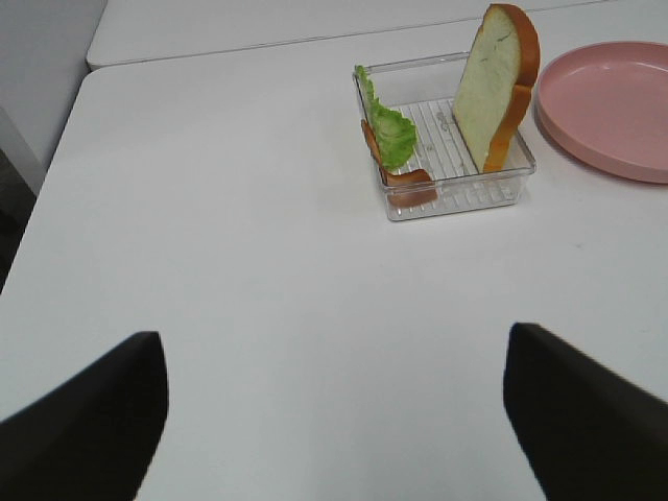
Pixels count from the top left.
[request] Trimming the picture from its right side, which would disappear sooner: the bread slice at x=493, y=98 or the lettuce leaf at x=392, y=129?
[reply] The bread slice
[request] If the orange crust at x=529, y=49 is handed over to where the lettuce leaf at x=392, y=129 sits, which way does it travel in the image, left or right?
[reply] Left
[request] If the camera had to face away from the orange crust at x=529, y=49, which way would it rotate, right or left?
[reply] Left
